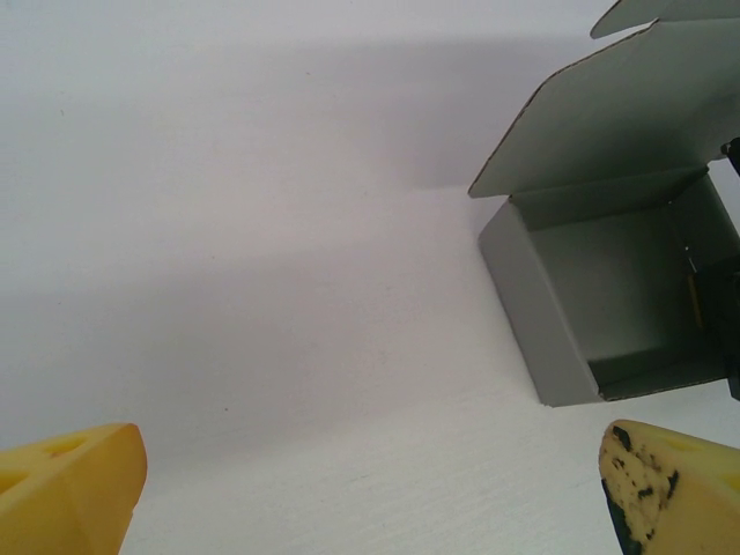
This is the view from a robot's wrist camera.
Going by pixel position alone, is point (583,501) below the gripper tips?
yes
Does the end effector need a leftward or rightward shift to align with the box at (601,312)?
right
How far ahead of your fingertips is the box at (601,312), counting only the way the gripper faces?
approx. 6 in
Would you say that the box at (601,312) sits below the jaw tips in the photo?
no
